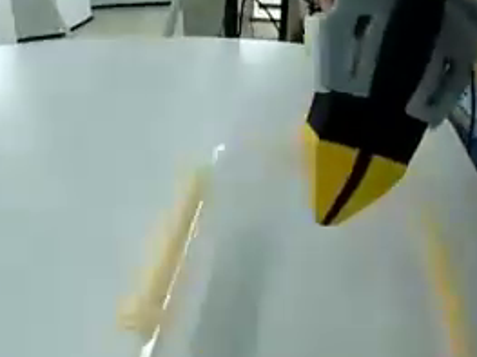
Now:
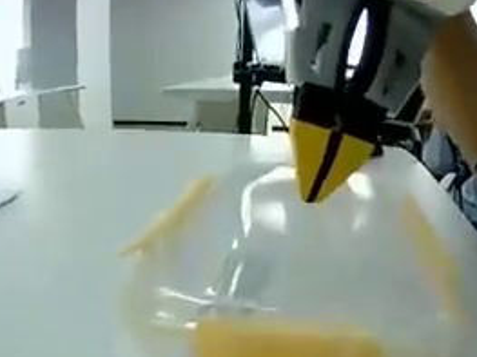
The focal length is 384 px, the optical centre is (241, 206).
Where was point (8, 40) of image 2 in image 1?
out of view
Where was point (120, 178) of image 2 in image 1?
[102, 111]
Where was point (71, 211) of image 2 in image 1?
[53, 167]
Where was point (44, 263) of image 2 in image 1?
[34, 251]
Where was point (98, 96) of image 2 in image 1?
out of view
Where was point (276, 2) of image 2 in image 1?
out of view
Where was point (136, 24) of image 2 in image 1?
out of view
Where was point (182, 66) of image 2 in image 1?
out of view
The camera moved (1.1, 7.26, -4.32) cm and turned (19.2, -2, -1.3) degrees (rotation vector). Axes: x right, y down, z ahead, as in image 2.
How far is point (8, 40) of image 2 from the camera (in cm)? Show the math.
Same point in image 1: out of view, so can't triangulate
Depth by eye: about 422.5 cm
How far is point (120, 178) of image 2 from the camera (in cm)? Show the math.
Same point in image 1: (102, 111)
Lens distortion: too large to triangulate
Depth by eye: about 51.9 cm
